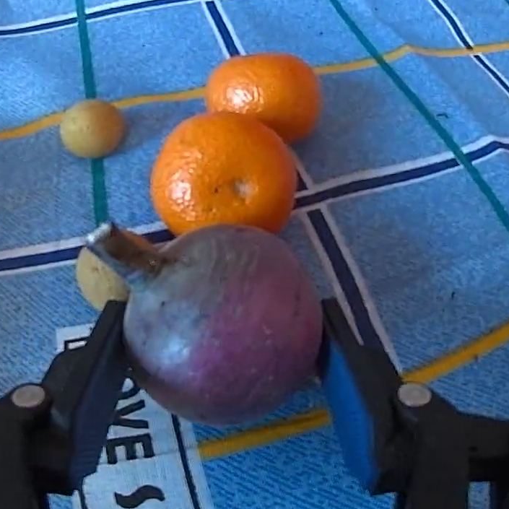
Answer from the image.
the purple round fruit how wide About 4.5 centimeters.
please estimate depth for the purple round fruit About 8.7 centimeters.
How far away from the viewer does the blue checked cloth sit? About 19.3 centimeters.
